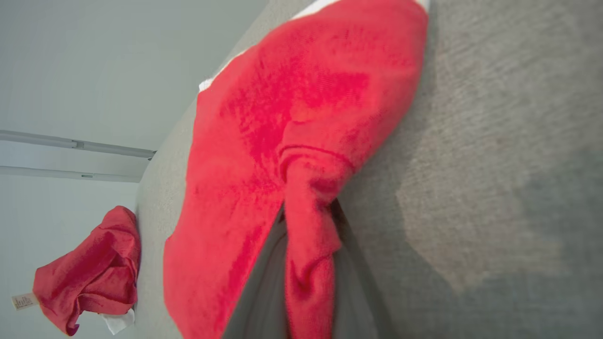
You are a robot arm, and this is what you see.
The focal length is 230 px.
Operator: Give the 3D distance separating the point at x=65, y=78 and the point at x=99, y=166.
1) 0.26 m
2) 0.39 m
Robot: 2)
Operator: Camera-wise, the point at x=458, y=286 or the point at x=80, y=202, which is closer?
1) the point at x=80, y=202
2) the point at x=458, y=286
Robot: 2)
Operator: Checking: how far is the point at x=99, y=166 from my camera right now?
1) 0.87 m
2) 0.61 m
Robot: 1)
Operator: From where this photo was taken, how far away is the point at x=46, y=59?
1) 2.28 m
2) 0.85 m
3) 0.52 m
4) 1.39 m
Robot: 3)
Operator: which is deeper the point at x=65, y=78 or the point at x=110, y=150
1) the point at x=110, y=150
2) the point at x=65, y=78
Robot: 1)
